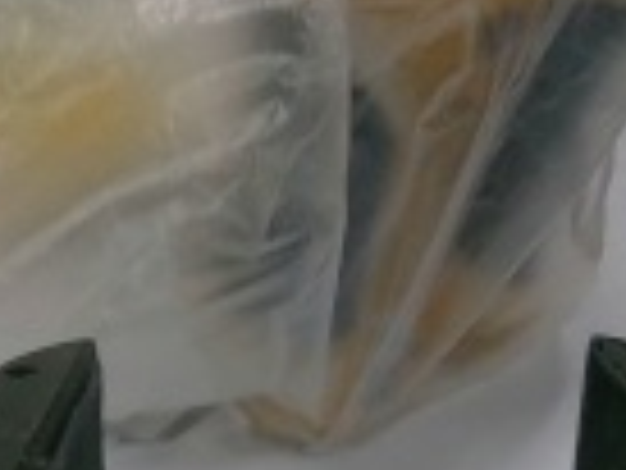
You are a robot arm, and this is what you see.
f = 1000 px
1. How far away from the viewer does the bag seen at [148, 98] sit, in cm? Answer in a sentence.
Seen from the camera, the bag seen at [148, 98] lies at a depth of 18.0 centimeters.
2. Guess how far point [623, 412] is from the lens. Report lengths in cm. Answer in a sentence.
Point [623, 412] lies at roughly 9.2 centimeters from the camera.
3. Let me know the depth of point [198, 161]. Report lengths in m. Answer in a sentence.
Point [198, 161] is at a depth of 0.183 meters.
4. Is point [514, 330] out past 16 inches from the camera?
Nope.
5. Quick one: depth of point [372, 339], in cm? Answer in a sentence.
In this image, the depth of point [372, 339] is roughly 24.4 centimeters.
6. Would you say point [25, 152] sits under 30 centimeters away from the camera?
Yep.
